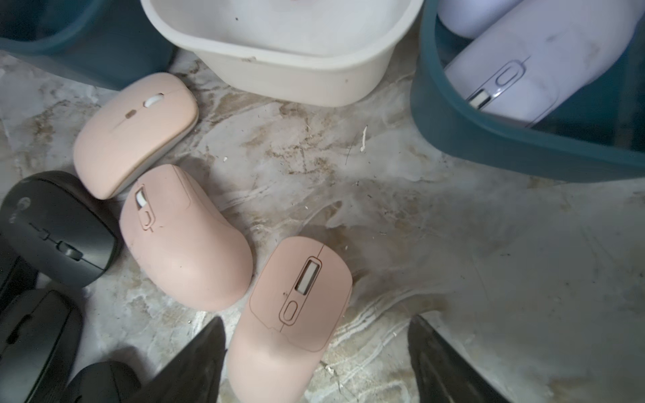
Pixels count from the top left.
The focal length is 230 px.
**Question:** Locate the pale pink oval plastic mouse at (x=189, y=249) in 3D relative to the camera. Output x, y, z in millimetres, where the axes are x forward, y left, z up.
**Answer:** (143, 81, -29)

